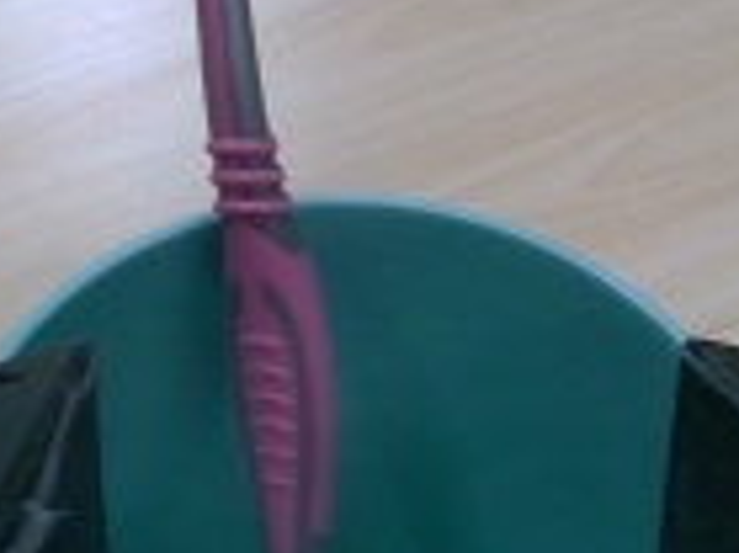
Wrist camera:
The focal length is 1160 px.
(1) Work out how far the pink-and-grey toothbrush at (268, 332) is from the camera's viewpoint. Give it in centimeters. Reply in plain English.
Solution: That's 13.3 centimeters.
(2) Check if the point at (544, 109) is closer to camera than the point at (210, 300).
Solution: no
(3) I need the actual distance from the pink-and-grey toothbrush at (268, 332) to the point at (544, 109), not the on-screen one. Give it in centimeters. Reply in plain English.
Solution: About 19.4 centimeters, straight-line.
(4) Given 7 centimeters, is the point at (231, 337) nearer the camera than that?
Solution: no
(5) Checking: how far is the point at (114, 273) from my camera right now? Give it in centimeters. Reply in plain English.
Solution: About 12.7 centimeters.
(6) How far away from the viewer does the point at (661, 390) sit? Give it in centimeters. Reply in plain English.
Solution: 13.3 centimeters.
